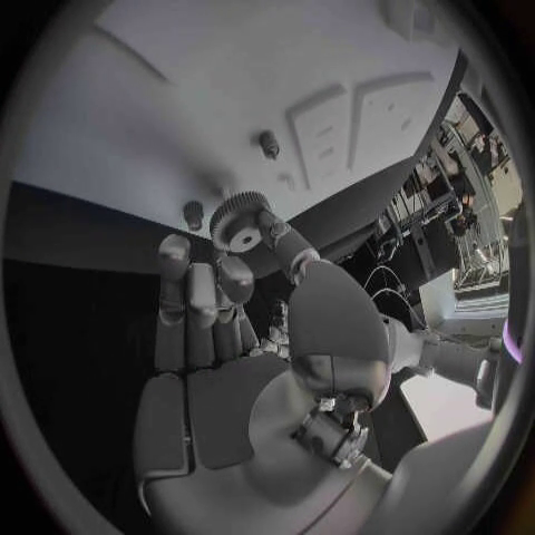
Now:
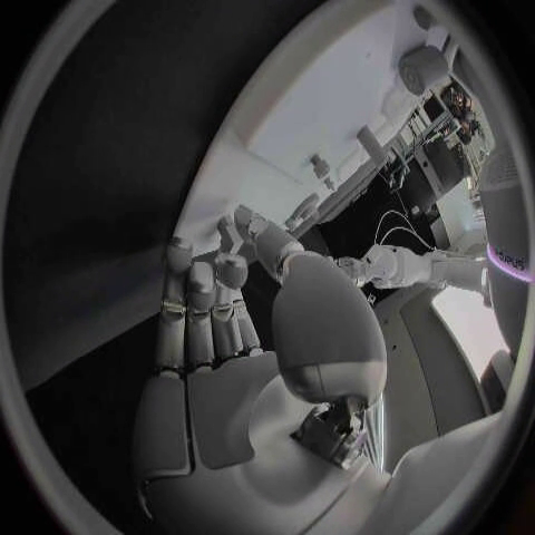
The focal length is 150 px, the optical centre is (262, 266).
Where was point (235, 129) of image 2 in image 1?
out of view
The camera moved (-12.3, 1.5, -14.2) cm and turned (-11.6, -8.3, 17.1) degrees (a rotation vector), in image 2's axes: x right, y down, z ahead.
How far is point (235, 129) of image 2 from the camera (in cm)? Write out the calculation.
Same point in image 1: out of view, so can't triangulate
Estimated depth ≈ 6.1 cm
